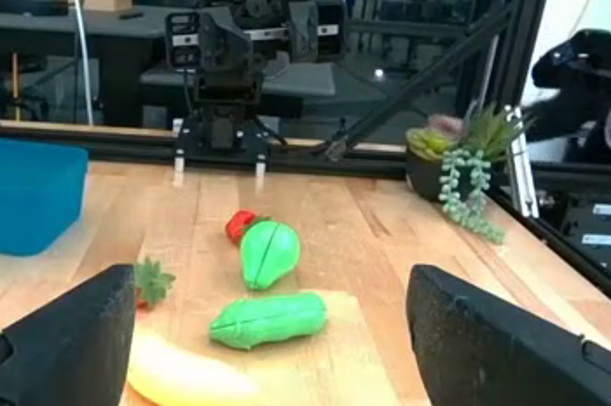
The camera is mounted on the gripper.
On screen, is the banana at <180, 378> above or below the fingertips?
below
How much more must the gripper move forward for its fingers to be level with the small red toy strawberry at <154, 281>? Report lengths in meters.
0.283
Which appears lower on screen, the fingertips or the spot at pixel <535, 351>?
the spot at pixel <535, 351>
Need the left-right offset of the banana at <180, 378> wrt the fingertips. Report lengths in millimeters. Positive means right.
-35
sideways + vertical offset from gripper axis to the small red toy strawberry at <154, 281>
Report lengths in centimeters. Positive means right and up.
(-6.3, -15.4)
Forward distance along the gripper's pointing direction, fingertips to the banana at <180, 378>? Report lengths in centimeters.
17.0
